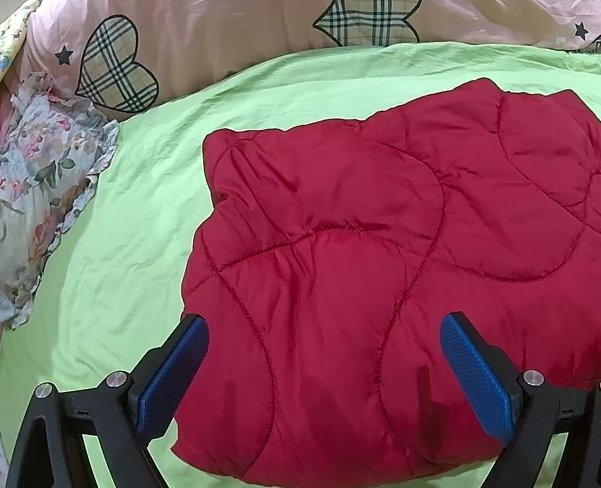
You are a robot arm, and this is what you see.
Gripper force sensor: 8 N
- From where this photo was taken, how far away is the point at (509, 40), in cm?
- ~38.0 cm
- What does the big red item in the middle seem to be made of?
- It seems to be made of soft, padded fabric with stitched quilting.
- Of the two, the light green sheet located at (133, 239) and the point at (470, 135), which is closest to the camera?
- the point at (470, 135)
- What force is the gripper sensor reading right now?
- 8 N
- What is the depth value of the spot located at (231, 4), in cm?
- ~40.0 cm
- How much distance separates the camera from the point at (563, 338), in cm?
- ~12.0 cm
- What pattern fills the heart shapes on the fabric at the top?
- The hearts are filled with a plaid pattern of crossing dark and light lines.
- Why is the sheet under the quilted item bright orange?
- The sheet isn't orange; it's light green.
